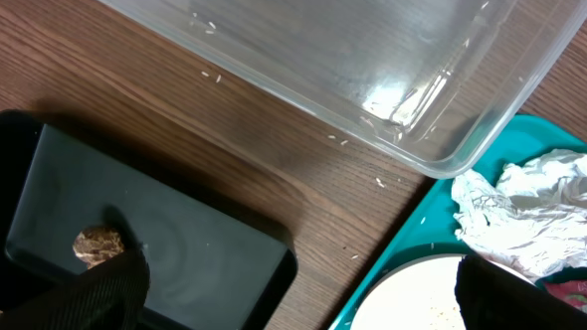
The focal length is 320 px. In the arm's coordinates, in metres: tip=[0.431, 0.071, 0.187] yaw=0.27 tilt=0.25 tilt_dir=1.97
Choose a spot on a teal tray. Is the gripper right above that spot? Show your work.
Teal tray: pixel (531, 136)
Spot straight below the gripper: (308, 145)
Offset right in the picture ≈ 0.184 m
Offset up in the picture ≈ 0.013 m
Picture right, in the arm's axes = (cos(yaw), sin(yaw)) = (cos(0.27), sin(0.27)) = (0.964, 0.267)
Picture up, in the arm's axes = (-sin(yaw), cos(yaw)) = (-0.267, 0.964)
Move = offset right * picture right + offset up * picture up = 0.184 * (0.964, 0.267) + 0.013 * (-0.267, 0.964) = (0.174, 0.062) m
New position = tip + move = (0.431, 0.071) + (0.174, 0.062) = (0.605, 0.133) m
Length of the move = sqrt(0.174^2 + 0.062^2) = 0.185 m
Lined up (within 0.02 m)? 0.185 >= 0.02, so no
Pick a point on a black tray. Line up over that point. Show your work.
Black tray: pixel (60, 190)
Spot straight below the gripper: (308, 145)
Offset right in the picture ≈ -0.233 m
Offset up in the picture ≈ -0.048 m
Picture right, in the arm's axes = (cos(yaw), sin(yaw)) = (cos(0.27), sin(0.27)) = (0.964, 0.267)
Picture up, in the arm's axes = (-sin(yaw), cos(yaw)) = (-0.267, 0.964)
Move = offset right * picture right + offset up * picture up = -0.233 * (0.964, 0.267) + (-0.048) * (-0.267, 0.964) = (-0.212, -0.108) m
New position = tip + move = (0.431, 0.071) + (-0.212, -0.108) = (0.219, -0.037) m
Length of the move = sqrt((-0.212)^2 + (-0.108)^2) = 0.238 m
Lined up before the move (within 0.02 m)? 0.238 >= 0.02, so no
